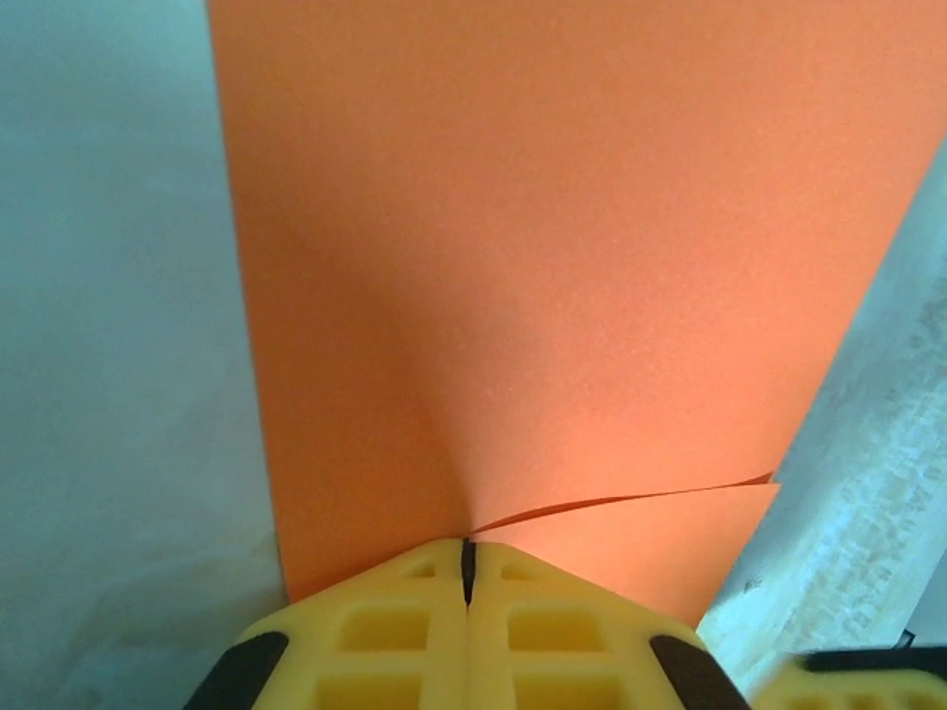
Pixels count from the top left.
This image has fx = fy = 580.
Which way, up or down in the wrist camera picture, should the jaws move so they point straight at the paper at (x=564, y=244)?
Up.
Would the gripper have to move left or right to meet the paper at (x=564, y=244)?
Pretty sure it's right.
